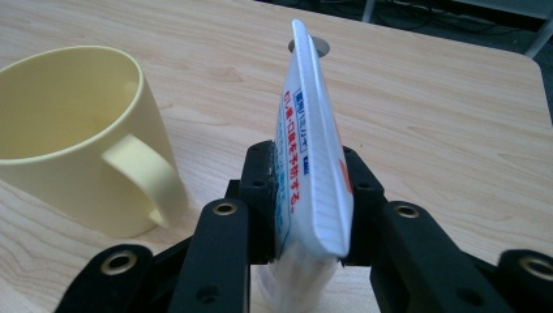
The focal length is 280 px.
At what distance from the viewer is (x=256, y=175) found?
0.086 metres

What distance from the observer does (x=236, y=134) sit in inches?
10.09

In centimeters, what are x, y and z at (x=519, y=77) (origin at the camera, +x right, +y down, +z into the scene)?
(26.2, -8.5, 30.2)

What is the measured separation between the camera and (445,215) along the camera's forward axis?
8.13 inches

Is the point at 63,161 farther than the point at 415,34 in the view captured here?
No

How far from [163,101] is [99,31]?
180mm

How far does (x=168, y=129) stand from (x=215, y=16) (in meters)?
0.211

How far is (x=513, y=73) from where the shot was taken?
306mm

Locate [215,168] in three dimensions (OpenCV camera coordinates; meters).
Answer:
(-0.050, 0.010, 0.234)

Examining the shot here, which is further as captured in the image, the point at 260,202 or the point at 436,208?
the point at 436,208

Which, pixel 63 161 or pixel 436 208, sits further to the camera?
pixel 436 208

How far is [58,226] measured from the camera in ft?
0.672

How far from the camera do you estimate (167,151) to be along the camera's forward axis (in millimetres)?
179

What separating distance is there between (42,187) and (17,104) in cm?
6.5

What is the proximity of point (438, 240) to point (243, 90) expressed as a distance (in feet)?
0.843

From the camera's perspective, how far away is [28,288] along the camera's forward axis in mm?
180

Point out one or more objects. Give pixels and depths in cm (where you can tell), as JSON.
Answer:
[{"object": "flattened white toothpaste tube", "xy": [313, 162], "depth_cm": 6.9}, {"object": "mug", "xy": [80, 138]}]

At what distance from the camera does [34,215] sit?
21.0cm
